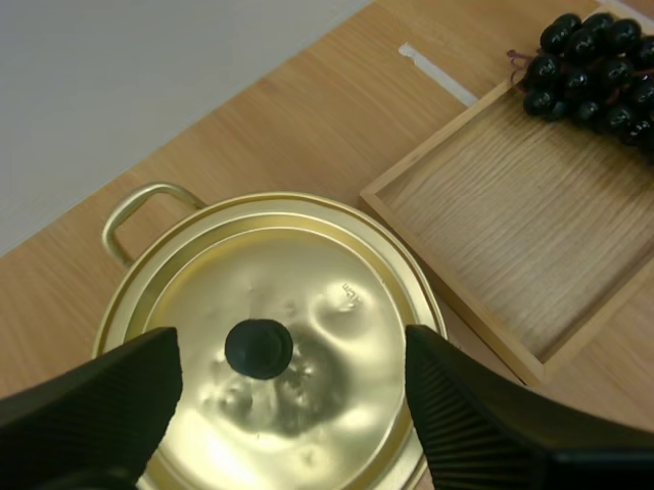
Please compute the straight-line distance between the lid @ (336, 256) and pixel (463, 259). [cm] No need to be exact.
About 10 cm
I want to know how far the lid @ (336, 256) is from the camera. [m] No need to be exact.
About 0.21 m
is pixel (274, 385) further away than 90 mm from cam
Yes
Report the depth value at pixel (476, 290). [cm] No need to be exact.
About 26 cm
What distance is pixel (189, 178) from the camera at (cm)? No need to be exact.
About 31 cm
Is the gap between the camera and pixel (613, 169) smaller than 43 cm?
Yes
